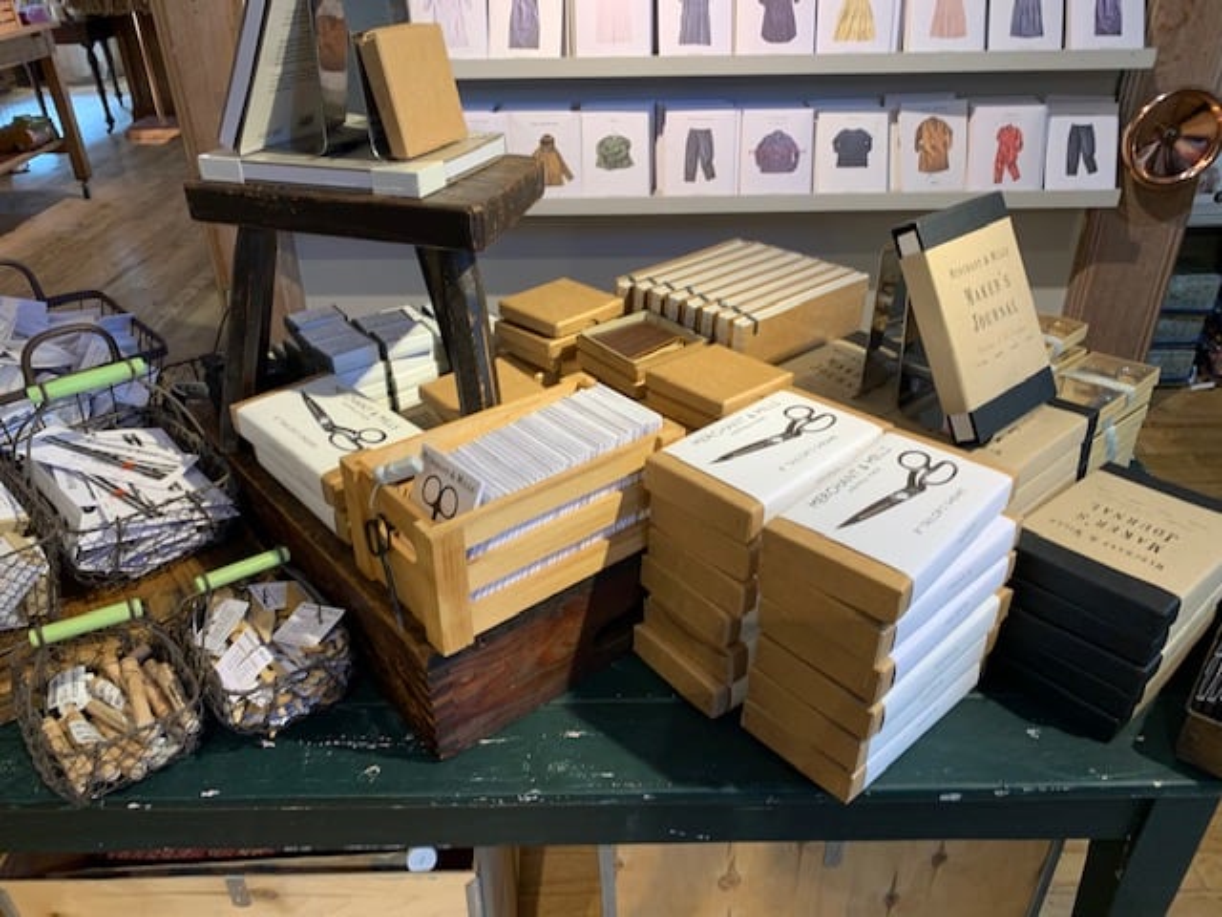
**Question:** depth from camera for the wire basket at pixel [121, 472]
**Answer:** 50.9 inches

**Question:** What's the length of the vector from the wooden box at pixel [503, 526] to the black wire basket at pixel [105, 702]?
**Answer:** 14.2 inches

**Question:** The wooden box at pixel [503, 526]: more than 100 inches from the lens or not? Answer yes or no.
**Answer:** no

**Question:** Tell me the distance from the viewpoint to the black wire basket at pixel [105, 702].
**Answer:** 43.8 inches

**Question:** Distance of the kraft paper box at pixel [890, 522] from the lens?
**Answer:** 40.6 inches

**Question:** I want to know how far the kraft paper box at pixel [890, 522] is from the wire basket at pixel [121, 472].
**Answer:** 28.2 inches

